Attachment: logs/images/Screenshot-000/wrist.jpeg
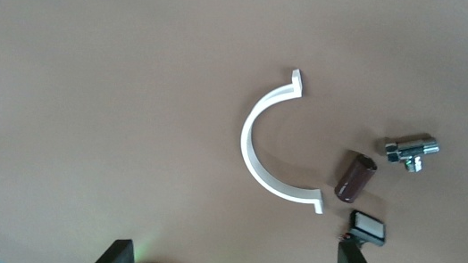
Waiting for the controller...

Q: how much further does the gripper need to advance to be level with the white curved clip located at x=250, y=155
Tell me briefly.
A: 30.2 cm along the approach axis.
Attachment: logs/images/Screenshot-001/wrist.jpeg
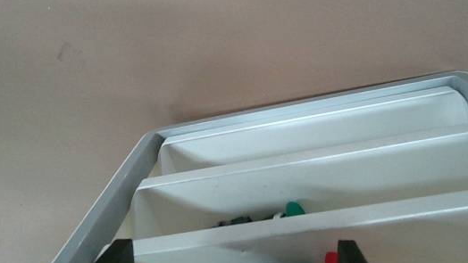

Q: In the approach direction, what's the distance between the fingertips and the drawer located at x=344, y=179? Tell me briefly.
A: Approx. 7.5 cm.
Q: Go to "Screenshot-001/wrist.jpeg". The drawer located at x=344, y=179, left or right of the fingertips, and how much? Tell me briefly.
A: Should be 7.0 cm right.
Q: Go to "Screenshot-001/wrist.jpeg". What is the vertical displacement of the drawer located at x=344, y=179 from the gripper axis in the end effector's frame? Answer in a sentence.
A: Nudge it 2.1 cm up.
